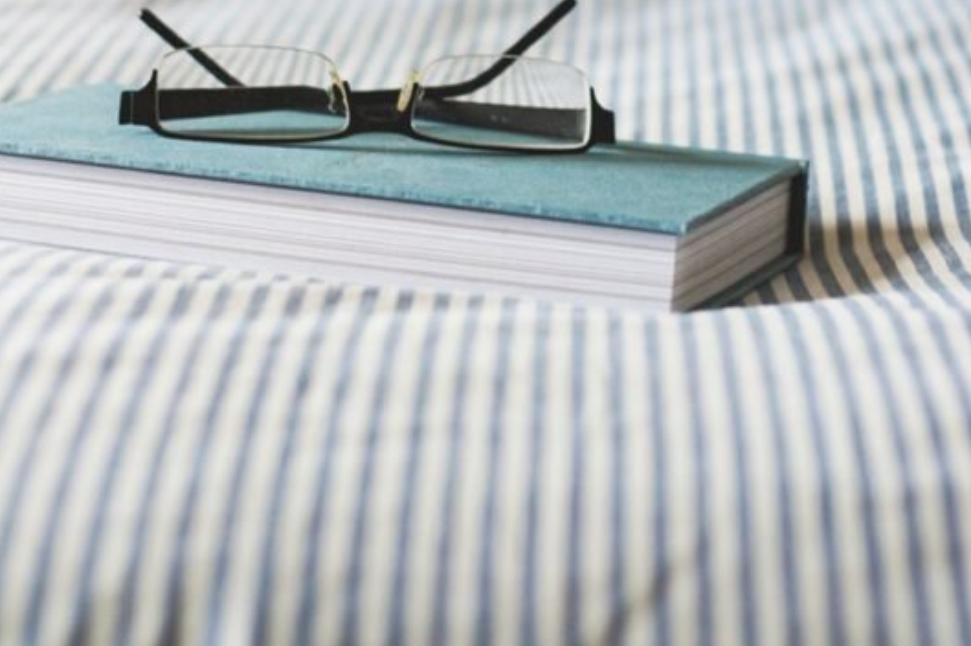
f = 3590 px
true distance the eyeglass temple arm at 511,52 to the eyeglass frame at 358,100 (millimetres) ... 45
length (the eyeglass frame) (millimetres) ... 138
